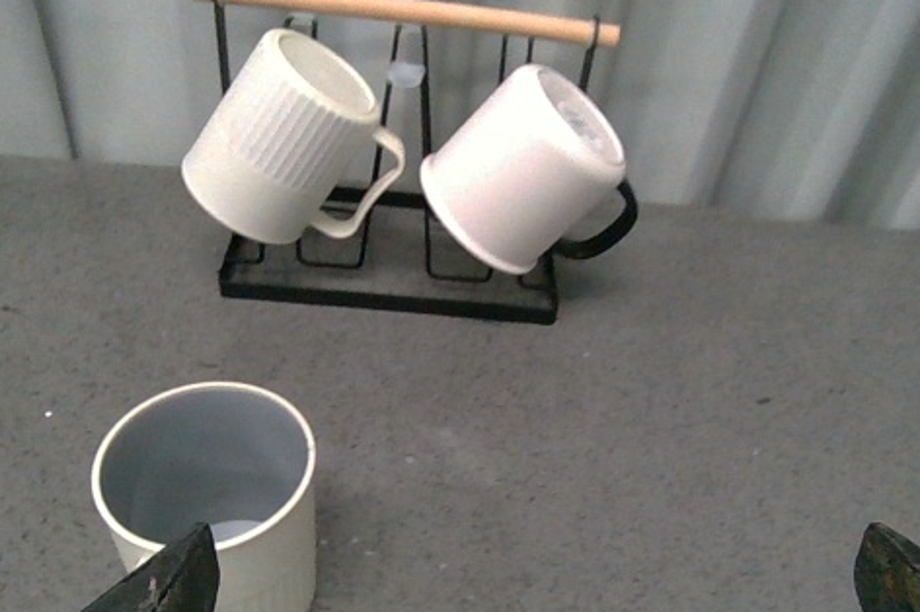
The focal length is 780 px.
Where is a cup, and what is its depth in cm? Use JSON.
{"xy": [295, 115], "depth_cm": 40.6}
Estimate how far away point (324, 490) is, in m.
0.406
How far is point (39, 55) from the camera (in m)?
0.565
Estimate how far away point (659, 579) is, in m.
0.387
